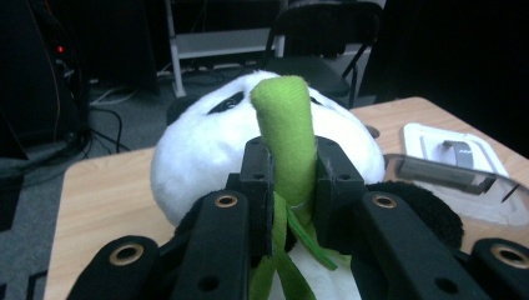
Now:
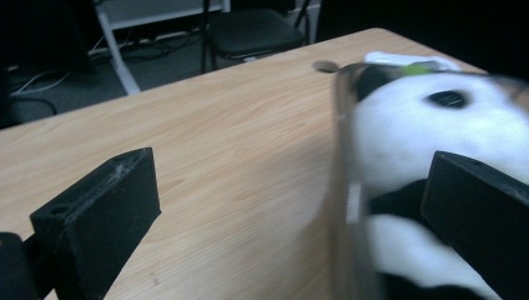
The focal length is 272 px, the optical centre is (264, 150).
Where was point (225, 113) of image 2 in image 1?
hidden
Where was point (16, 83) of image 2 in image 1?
[94, 94]
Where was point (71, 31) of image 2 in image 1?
[148, 59]
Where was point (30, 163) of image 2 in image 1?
[135, 184]
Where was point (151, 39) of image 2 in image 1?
[209, 67]
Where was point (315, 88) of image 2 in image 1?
hidden
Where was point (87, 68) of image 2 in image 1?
[154, 89]
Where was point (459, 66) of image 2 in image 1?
[493, 146]
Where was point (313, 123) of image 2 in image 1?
hidden
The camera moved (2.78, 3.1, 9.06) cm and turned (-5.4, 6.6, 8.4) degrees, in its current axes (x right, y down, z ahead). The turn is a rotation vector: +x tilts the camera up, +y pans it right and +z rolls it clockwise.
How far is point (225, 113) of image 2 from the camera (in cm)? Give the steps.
Match in image 1: hidden, so can't triangulate
Depth ≈ 38.5 cm
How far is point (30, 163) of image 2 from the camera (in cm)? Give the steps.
Match in image 1: (135, 184)
Lens distortion: small
Corrected for the turn = (135, 184) rotated by (5.4, -6.6, -8.4) degrees = (101, 181)
Disparity in x = 101 - 30 = 71 px
Pixels from centre = 101 - 264 = -163 px
Depth = (focal length · move right - pixels from centre · move ahead) / disparity = (272 · 2.78 - (-163) · 9.06) / 71 = (756.16 - (-1476.78)) / 71 = 2232.94 / 71 = 31.4 cm
